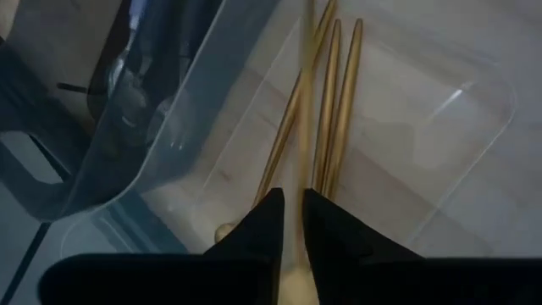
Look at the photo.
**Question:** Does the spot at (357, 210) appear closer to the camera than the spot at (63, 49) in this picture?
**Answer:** yes

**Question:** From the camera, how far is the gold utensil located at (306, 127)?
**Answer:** It's 15.6 cm away.

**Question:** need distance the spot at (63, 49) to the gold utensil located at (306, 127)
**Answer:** About 22.6 cm, straight-line.

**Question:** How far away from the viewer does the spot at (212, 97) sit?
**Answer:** Looks like 16.9 cm.

